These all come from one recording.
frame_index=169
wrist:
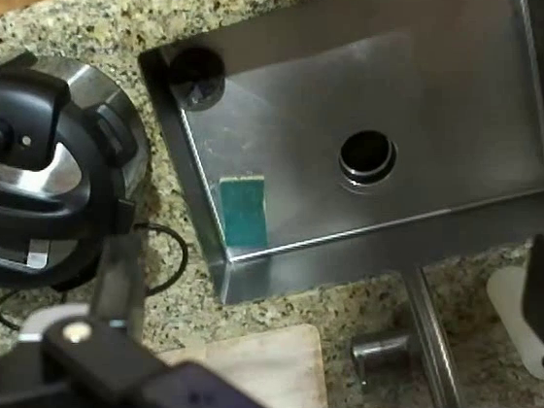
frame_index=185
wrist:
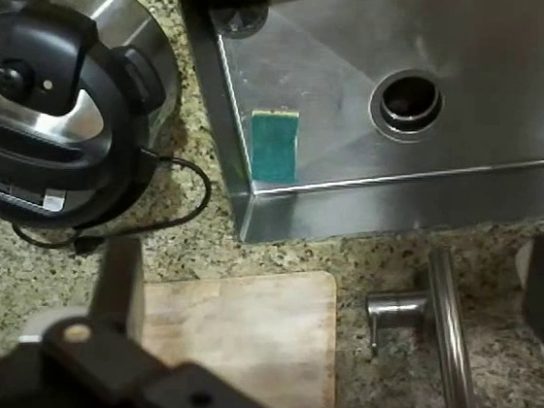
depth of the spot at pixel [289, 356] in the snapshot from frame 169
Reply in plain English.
I'd say 99.2 centimetres.
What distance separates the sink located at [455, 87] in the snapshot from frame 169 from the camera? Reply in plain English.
Looks like 108.0 centimetres.
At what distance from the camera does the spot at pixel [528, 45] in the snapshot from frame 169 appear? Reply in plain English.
Its depth is about 104.7 centimetres.
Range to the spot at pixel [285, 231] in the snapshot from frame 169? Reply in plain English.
Somewhere near 116.3 centimetres.
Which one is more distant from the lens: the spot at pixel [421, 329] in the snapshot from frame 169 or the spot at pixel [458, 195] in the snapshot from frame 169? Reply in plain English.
the spot at pixel [458, 195] in the snapshot from frame 169
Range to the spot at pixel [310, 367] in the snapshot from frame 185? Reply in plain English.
Its depth is about 89.5 centimetres.
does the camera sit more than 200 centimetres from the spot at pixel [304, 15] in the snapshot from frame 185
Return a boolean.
false
